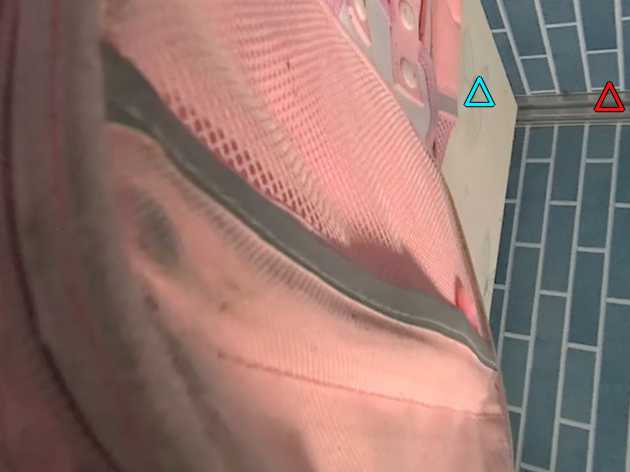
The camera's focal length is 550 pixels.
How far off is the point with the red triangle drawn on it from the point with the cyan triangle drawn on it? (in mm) 287 millimeters
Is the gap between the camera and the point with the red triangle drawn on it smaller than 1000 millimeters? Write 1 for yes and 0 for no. 1
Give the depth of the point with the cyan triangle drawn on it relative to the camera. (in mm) 633 millimeters
